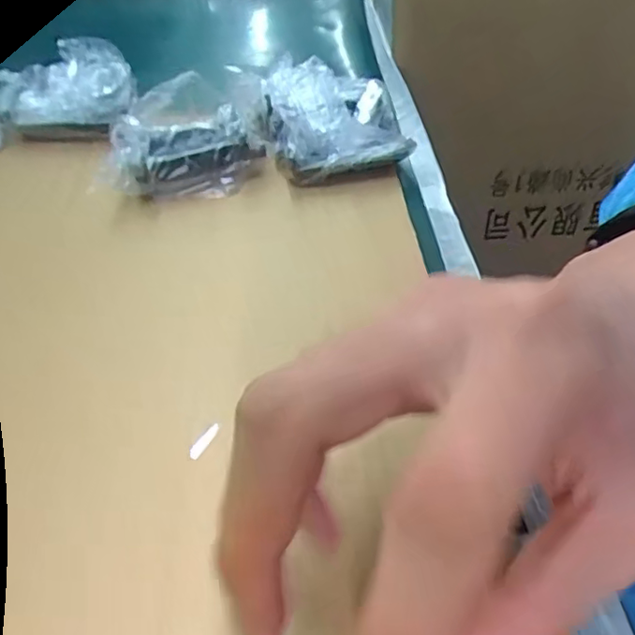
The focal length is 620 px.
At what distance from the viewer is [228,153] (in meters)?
0.331

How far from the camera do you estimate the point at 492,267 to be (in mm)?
535

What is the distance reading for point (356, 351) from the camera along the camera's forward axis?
0.437 feet

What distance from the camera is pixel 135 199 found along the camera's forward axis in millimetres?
320

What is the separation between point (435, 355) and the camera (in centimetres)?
13.4

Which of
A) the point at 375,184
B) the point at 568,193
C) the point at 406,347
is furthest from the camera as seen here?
the point at 568,193

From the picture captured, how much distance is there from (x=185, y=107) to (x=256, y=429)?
0.303 m

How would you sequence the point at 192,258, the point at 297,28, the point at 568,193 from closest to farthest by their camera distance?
the point at 192,258 < the point at 568,193 < the point at 297,28

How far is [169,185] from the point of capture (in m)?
0.330

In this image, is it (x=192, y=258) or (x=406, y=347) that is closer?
(x=406, y=347)

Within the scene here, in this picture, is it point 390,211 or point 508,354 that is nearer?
point 508,354

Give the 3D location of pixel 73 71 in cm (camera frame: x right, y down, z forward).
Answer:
(-15.1, -15.2, 38.1)

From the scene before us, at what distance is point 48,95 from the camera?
14.38 inches

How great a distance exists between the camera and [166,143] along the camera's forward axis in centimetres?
35.1

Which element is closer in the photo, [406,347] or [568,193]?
[406,347]

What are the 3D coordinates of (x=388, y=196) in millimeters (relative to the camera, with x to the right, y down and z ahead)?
(39, -67, 342)

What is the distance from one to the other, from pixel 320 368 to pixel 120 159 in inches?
8.99

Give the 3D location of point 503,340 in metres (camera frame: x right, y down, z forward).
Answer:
(0.037, 0.005, 0.123)

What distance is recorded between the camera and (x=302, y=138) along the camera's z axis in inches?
13.54

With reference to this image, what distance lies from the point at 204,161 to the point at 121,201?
0.162ft

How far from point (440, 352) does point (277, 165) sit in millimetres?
240

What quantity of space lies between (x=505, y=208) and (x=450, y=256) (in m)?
0.224

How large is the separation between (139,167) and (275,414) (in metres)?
0.230
